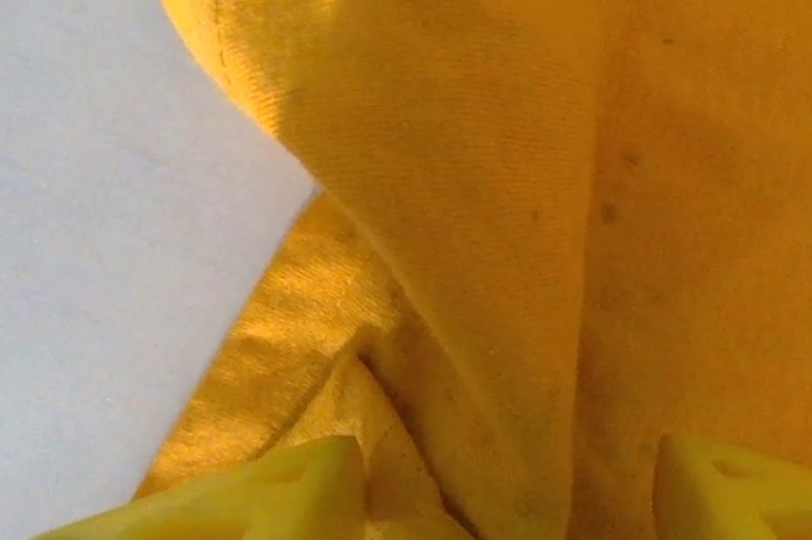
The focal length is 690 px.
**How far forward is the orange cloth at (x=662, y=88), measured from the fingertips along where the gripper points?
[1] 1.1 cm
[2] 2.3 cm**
2

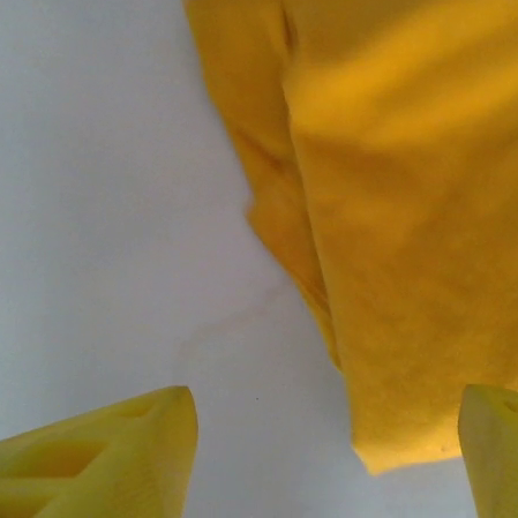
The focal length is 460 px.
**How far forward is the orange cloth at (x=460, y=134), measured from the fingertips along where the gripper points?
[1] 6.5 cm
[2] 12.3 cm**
2

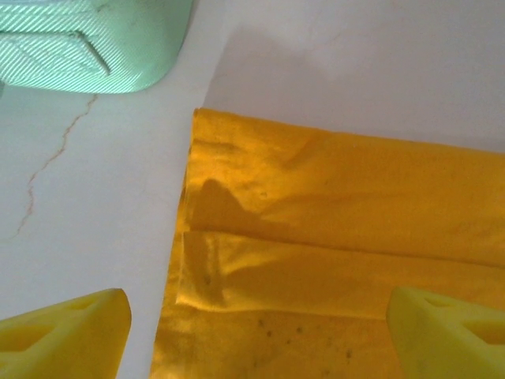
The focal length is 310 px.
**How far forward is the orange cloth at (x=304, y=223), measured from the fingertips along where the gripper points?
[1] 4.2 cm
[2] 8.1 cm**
2

